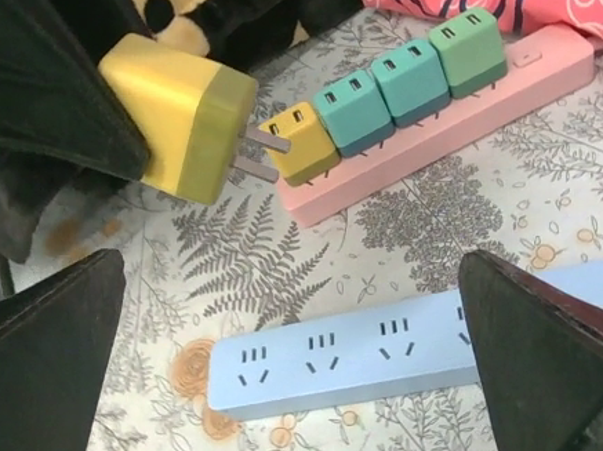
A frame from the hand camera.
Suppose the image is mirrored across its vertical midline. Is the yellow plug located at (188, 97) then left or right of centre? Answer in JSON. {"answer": "right"}
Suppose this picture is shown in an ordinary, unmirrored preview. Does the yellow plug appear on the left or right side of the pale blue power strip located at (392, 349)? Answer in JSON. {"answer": "left"}
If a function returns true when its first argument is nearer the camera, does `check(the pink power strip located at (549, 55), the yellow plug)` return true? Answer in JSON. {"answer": "no"}
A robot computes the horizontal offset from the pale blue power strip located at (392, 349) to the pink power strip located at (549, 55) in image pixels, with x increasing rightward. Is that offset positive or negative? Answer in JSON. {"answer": "positive"}
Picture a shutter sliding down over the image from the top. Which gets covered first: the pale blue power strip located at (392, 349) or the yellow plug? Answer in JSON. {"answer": "the yellow plug"}
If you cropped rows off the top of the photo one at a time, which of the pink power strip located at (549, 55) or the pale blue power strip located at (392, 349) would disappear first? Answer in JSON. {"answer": "the pink power strip"}
